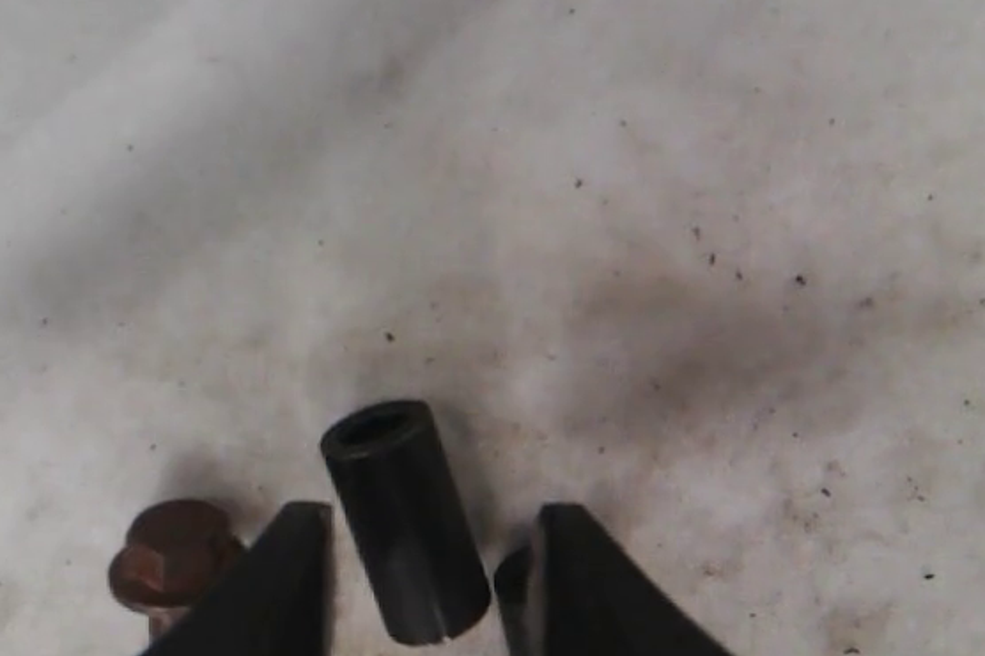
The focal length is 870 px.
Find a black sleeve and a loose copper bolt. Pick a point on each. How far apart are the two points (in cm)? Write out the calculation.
Black sleeve: at (404, 520), depth ≈ 12.9 cm
Loose copper bolt: at (172, 559), depth ≈ 12.8 cm
Gap in the image plane ≈ 3.4 cm
Depth gap = 12.9 - 12.8 = 0.1 cm
Straight-line distance = √(gap in the image plane² + depth gap²) = √(3.4² + 0.1²) = 3.4 cm
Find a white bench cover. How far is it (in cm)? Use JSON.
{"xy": [649, 192], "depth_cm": 13.5}
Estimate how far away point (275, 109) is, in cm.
12.7
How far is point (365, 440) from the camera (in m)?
0.131
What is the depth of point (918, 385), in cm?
14.7
